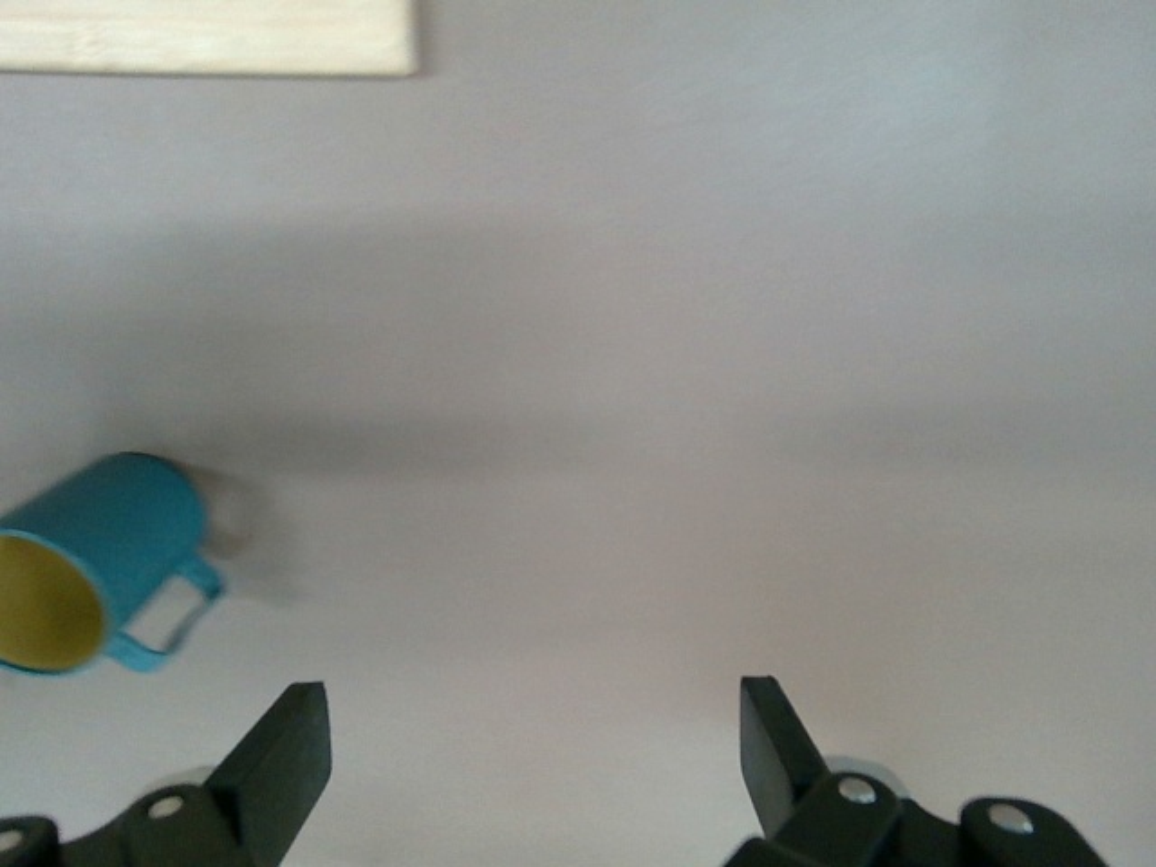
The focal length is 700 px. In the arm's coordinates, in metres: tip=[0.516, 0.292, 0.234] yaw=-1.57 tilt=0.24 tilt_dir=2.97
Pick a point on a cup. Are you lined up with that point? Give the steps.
Cup: pixel (91, 550)
Spot straight below the gripper: (576, 396)
Gap right in the image ≈ -0.222 m
Gap up in the image ≈ -0.046 m
Image right, in the arm's axes = (cos(yaw), sin(yaw)) = (cos(-1.57), sin(-1.57)) = (0.001, -1.000)
Image up, in the arm's axes = (-sin(yaw), cos(yaw)) = (1.000, 0.001)
Move = gap right * image right + gap up * image up = -0.222 * (0.001, -1.000) + (-0.046) * (1.000, 0.001) = (-0.046, 0.222) m
Target = tip + move = (0.516, 0.292) + (-0.046, 0.222) = (0.470, 0.514) m
Length of the move = sqrt((-0.046)^2 + 0.222^2) = 0.227 m
Lined up (within 0.02 m)? 0.227 >= 0.02, so no
